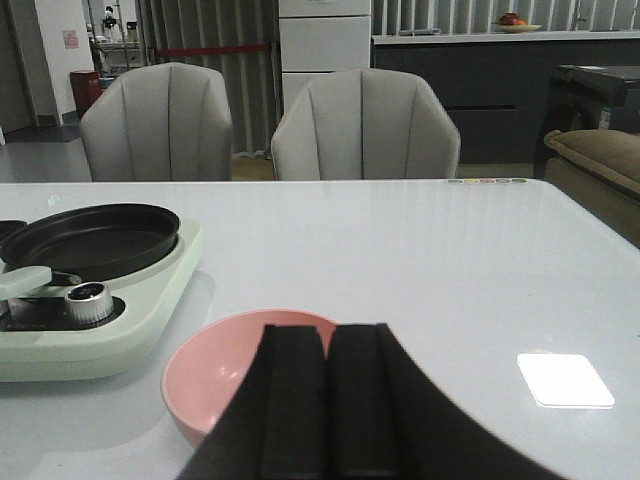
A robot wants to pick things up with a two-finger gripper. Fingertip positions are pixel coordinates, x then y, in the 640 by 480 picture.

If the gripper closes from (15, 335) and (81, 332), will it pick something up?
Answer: No

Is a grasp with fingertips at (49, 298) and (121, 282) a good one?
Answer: No

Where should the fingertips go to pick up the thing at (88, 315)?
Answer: [[50, 318], [127, 300]]

